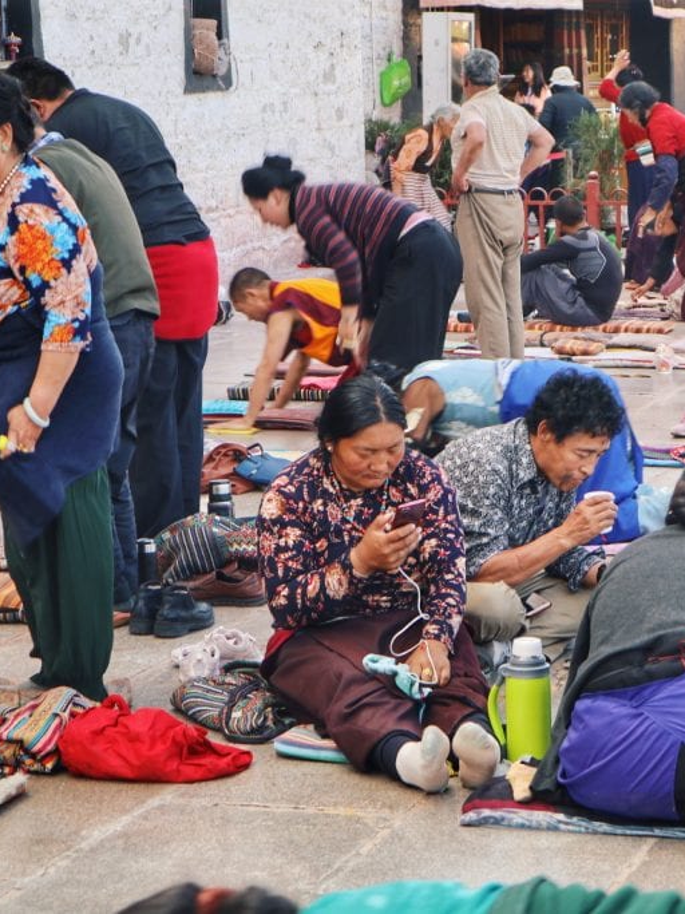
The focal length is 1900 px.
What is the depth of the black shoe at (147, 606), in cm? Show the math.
Edges: (150, 584), (140, 635)
Real size across the view ~ 16.6 cm
Size in pixels = sqrt((150 - 140)**2 + (635 - 584)**2) = 52 px
Depth = focal length * real size / size in pixels = 1900 * 16.6 / 52 = 606.5 cm
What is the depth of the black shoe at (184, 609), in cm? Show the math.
Edges: (155, 615), (214, 614)
Real size across the view ~ 18.8 cm
Size in pixels = sqrt((214 - 155)**2 + (615 - 614)**2) = 59 px
Depth = focal length * real size / size in pixels = 1900 * 18.8 / 59 = 605.4 cm
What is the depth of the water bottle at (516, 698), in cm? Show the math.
Edges: (520, 637), (520, 760)
Real size across the view ~ 30.3 cm
Size in pixels = 760 - 637 = 123 px
Depth = focal length * real size / size in pixels = 1900 * 30.3 / 123 = 468.0 cm
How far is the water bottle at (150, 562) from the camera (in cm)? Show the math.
Edges: (147, 537), (149, 586)
Real size across the view ~ 15.9 cm
Size in pixels = sqrt((149 - 147)**2 + (586 - 537)**2) = 49 px
Depth = focal length * real size / size in pixels = 1900 * 15.9 / 49 = 616.5 cm
